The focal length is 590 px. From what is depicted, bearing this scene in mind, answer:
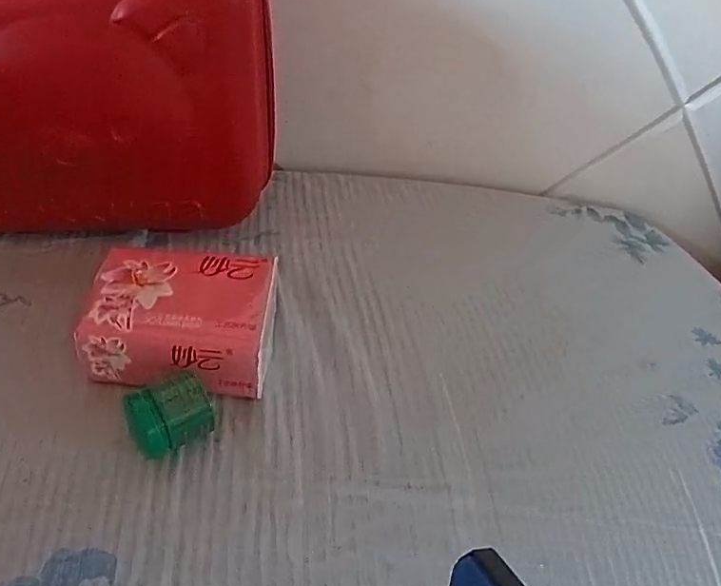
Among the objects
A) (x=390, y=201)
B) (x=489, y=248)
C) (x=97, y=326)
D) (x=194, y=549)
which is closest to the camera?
(x=194, y=549)

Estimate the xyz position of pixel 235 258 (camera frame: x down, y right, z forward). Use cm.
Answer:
(-2.3, -8.2, 37.9)

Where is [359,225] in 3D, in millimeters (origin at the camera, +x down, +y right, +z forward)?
(-59, 0, 521)

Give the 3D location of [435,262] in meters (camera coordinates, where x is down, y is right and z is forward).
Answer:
(-0.027, 0.064, 0.492)

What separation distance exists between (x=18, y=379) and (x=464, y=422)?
0.985 feet

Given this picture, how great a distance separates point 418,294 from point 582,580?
0.803ft

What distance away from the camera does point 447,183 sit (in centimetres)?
61.3

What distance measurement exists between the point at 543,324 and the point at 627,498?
0.511 ft

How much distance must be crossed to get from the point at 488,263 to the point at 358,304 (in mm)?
135

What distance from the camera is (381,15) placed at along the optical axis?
1.651 feet

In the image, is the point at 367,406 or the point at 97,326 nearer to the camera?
the point at 97,326

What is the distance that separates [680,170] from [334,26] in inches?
16.73

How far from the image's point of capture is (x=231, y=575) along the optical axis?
0.27 metres

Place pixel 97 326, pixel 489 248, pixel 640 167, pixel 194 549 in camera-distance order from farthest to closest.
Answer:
pixel 640 167
pixel 489 248
pixel 97 326
pixel 194 549

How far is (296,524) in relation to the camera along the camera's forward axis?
297 millimetres

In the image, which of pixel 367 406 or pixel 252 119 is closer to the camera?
pixel 367 406

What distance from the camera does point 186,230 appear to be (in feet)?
1.59

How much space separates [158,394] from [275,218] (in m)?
0.25

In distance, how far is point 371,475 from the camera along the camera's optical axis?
328mm

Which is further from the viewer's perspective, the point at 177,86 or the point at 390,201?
the point at 390,201

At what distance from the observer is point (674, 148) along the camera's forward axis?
596 millimetres

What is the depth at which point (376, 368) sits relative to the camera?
0.39 metres

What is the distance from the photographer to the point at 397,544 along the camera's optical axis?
0.971 feet
